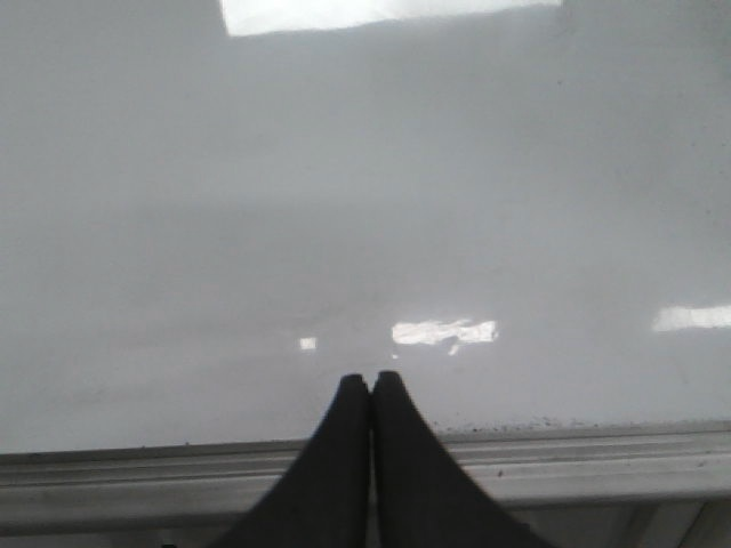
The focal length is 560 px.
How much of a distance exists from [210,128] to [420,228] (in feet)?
0.223

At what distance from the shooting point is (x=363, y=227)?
0.534 feet

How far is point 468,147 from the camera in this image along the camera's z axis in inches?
6.48

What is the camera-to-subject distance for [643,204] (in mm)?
164

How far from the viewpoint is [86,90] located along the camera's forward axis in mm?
163

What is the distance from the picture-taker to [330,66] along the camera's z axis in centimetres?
16.5

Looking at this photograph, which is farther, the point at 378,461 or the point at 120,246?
the point at 120,246

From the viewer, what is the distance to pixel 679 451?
0.159m

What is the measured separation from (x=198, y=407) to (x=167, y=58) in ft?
0.331

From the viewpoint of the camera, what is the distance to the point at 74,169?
0.162 meters

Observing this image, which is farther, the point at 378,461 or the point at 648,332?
the point at 648,332

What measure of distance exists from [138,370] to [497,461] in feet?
0.341

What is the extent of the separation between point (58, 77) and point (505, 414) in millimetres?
161

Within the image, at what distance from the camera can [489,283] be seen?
0.163 m

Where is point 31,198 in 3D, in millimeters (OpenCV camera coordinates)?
(-97, -18, 161)

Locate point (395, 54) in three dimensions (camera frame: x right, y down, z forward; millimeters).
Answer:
(8, -61, 166)

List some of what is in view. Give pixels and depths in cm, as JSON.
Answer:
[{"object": "whiteboard", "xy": [366, 206], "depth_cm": 16.3}]
